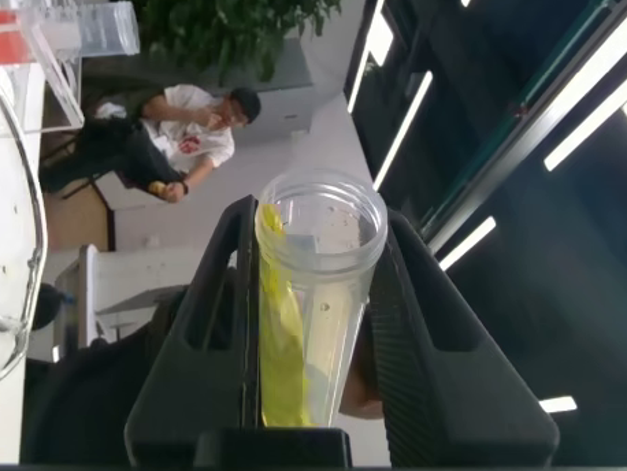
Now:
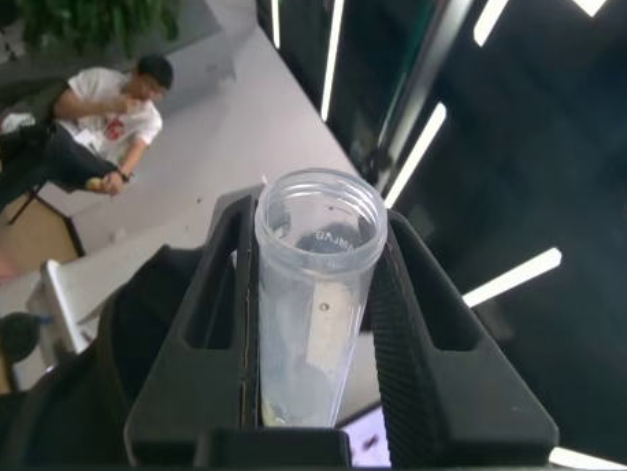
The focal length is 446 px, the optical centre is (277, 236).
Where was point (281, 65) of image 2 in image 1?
[353, 131]
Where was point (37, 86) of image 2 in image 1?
[138, 85]
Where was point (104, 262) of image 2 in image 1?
[138, 262]
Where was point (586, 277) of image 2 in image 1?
[599, 432]
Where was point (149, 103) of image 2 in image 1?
[228, 130]
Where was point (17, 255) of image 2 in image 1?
[60, 230]
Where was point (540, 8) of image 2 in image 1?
[616, 155]
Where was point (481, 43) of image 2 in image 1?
[550, 168]
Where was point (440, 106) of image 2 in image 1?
[490, 219]
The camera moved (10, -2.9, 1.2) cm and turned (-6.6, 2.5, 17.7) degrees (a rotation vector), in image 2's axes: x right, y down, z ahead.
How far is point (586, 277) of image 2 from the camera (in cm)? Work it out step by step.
Match in image 1: (599, 432)
Lens distortion: small
Corrected for the turn = (599, 432) rotated by (6.6, -2.5, -17.7) degrees = (595, 273)
Disparity in x = 595 − 586 = 9 px, too small to triangulate
Depth by eye ≈ 401.2 cm
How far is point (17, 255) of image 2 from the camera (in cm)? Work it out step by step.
Match in image 1: (60, 230)
Lens distortion: small
Corrected for the turn = (60, 230) rotated by (6.6, -2.5, -17.7) degrees = (37, 250)
Disparity in x = 37 − 17 = 20 px
Pixels from centre = 37 − 277 = -240 px
Depth = (focal length × move right − pixels from centre × move ahead) / disparity = (446 × 10 − (-240) × 1.2) / 20 = (4460 − (-288)) / 20 = 4748 / 20 = 237.4 cm
